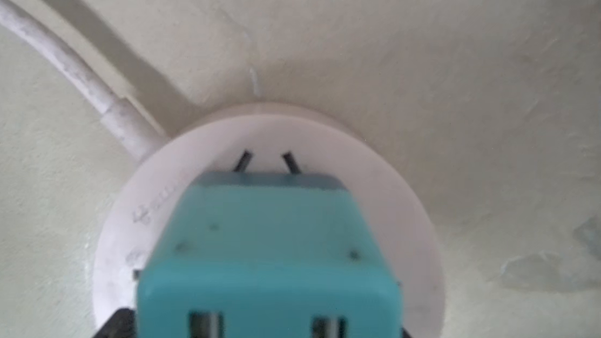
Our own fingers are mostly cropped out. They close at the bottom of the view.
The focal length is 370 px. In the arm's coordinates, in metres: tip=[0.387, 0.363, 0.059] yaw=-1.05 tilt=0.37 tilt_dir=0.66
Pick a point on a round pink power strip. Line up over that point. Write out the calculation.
Round pink power strip: at (266, 129)
Where the gripper would land: (253, 266)
Gap right in the image ≈ 0.004 m
Gap up in the image ≈ 0.049 m
Image right, in the arm's axes = (cos(yaw), sin(yaw)) = (cos(-1.05), sin(-1.05)) = (0.498, -0.867)
Image up, in the arm's axes = (-sin(yaw), cos(yaw)) = (0.867, 0.498)
Move = gap right × image right + gap up × image up = 0.004 × (0.498, -0.867) + 0.049 × (0.867, 0.498) = (0.044, 0.021) m
Goal = tip + move = (0.387, 0.363) + (0.044, 0.021) = (0.431, 0.384) m
Distance to move = √(0.044² + 0.021²) = 0.049 m
Lined up to begin with (within 0.02 m)? 0.049 ≥ 0.02, so no
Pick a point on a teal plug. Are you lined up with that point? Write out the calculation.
Teal plug: at (270, 293)
Where the gripper would land: (253, 266)
Gap right in the image ≈ 0.005 m
Gap up in the image ≈ 0.033 m, after correcting for the viewing angle (in raw pixels, the point is below the landing spot)
Image right, in the arm's axes = (cos(yaw), sin(yaw)) = (cos(-1.05), sin(-1.05)) = (0.498, -0.867)
Image up, in the arm's axes = (-sin(yaw), cos(yaw)) = (0.867, 0.498)
Move = gap right × image right + gap up × image up = 0.005 × (0.498, -0.867) + 0.033 × (0.867, 0.498) = (0.031, 0.012) m
Goal = tip + move = (0.387, 0.363) + (0.031, 0.012) = (0.418, 0.375) m
Distance to move = √(0.031² + 0.012²) = 0.033 m
Lined up (within 0.02 m)? 0.033 ≥ 0.02, so no
